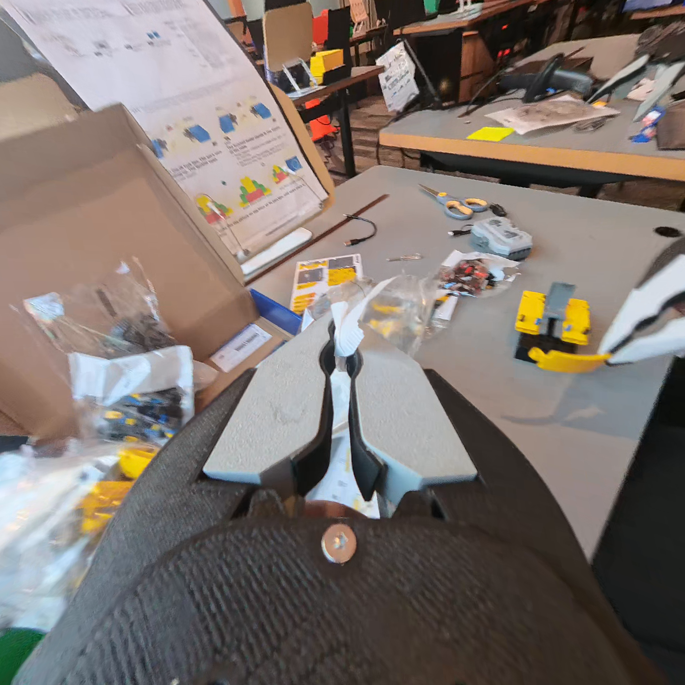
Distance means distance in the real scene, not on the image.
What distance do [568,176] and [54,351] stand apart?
0.93m

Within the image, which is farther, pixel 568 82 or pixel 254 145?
pixel 568 82

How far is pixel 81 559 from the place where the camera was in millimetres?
188

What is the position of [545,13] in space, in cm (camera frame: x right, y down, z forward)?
(230.6, -373.1, 326.1)

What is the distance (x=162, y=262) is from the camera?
39.5cm

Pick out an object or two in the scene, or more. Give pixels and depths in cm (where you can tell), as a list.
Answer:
- cable [375,230]
- grey table [556,389]: 33.0 cm
- grey block [500,237]: 48.1 cm
- clear plastic bag [396,311]

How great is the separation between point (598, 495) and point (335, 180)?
288.7 centimetres

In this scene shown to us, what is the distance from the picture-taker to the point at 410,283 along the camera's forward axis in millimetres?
151

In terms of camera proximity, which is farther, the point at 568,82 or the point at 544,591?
the point at 568,82

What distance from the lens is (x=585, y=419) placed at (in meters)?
0.30

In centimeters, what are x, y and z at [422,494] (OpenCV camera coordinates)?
(1.7, 3.2, 6.1)

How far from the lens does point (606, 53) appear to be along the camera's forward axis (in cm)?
101.7

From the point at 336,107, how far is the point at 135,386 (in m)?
2.26

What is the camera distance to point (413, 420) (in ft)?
0.25

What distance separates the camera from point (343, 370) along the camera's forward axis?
5.41 inches

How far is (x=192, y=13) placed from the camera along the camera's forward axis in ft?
1.58

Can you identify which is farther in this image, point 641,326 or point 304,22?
point 304,22

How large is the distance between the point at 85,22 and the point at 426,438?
0.70 m
